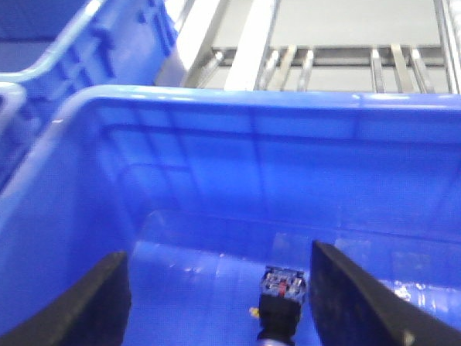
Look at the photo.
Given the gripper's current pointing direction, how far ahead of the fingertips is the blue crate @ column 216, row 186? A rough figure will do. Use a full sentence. Moving straight along its axis, the tool tip reaches the level of the blue crate @ column 216, row 186 after 0.21m.
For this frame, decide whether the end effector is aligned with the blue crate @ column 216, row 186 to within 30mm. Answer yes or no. no
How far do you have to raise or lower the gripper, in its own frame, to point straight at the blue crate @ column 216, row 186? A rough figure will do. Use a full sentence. For the arm to point straight at the blue crate @ column 216, row 186, its up/down shift in the gripper's frame is 0.06m down.
